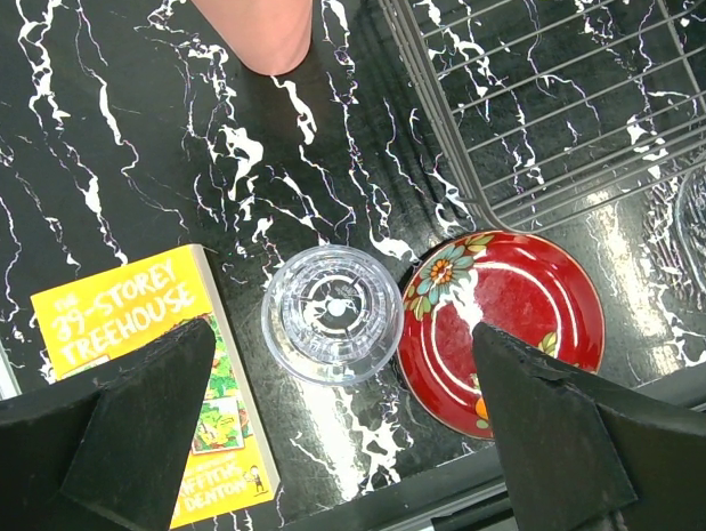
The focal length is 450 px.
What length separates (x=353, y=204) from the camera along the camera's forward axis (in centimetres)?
35.0

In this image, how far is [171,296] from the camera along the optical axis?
32.3 cm

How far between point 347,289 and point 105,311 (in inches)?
7.10

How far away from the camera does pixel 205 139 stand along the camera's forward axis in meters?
0.349

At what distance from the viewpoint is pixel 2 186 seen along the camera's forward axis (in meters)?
0.348

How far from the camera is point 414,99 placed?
35.1 centimetres

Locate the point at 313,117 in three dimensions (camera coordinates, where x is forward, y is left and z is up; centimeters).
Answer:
(35.0, 3.1, 11.6)

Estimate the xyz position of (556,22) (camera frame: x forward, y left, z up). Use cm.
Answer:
(35.1, -16.0, 19.2)

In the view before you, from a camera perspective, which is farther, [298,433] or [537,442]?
[298,433]

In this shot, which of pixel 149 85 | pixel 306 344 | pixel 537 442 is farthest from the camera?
pixel 149 85

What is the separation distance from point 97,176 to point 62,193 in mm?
31

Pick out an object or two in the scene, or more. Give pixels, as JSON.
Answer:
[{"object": "clear glass tumbler", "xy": [330, 314]}]

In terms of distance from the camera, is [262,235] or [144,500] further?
[262,235]

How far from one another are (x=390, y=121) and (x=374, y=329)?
0.534ft

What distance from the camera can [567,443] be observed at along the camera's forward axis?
0.284ft

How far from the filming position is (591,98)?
35.1cm

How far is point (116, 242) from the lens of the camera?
0.349m

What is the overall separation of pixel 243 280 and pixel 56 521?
0.930 ft
